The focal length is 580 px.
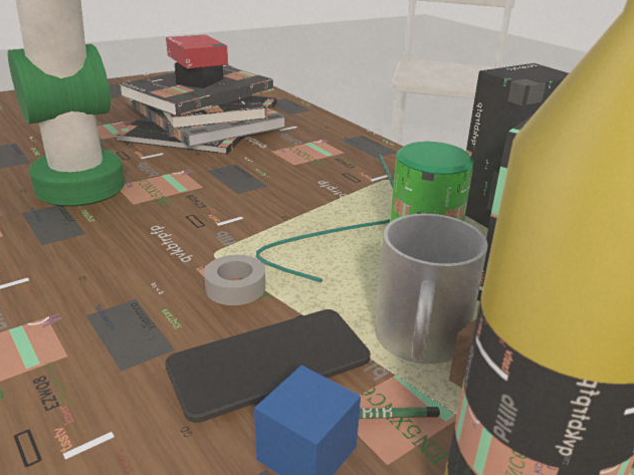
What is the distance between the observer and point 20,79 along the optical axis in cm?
59.7

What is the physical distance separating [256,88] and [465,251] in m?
0.551

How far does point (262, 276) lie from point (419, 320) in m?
0.176

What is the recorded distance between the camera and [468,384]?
28.2cm

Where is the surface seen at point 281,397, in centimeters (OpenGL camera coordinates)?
(-2.2, -9.9, -36.1)

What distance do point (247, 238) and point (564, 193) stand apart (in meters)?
0.450

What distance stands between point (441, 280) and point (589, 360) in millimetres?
197

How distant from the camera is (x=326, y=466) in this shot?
0.352m

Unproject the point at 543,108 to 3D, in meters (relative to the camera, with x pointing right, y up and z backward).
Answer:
(0.088, 0.050, -0.222)

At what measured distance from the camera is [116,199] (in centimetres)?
69.2

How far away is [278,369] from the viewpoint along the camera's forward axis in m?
0.437

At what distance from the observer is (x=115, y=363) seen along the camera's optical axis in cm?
45.3

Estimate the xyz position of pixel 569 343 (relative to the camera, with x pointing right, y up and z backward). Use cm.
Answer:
(9.8, -4.1, -22.0)

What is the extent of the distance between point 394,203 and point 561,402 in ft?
1.145

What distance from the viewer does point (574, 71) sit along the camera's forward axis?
0.212 metres

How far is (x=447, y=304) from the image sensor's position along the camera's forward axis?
42.7 cm

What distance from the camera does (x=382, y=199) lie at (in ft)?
2.329
